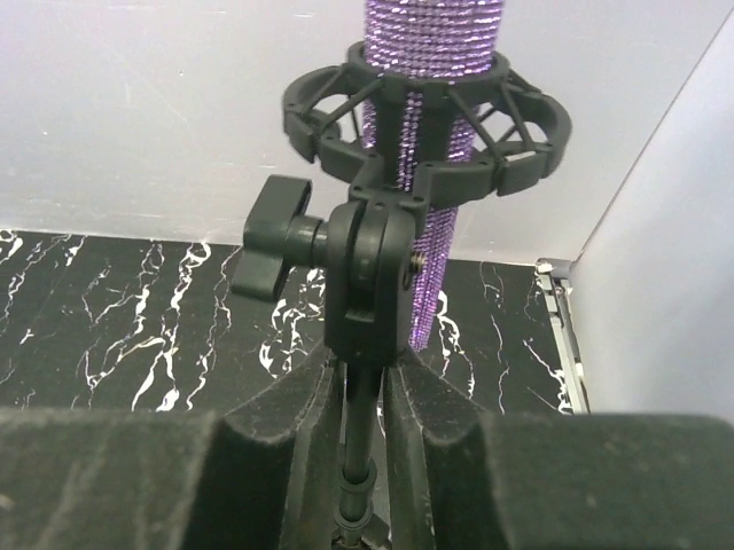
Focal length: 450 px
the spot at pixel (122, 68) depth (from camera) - 36 centimetres
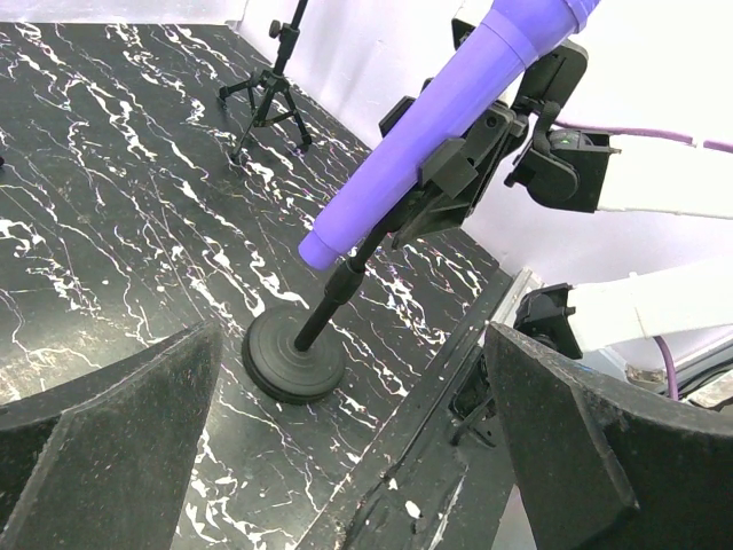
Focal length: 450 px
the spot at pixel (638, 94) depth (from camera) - 61 centimetres
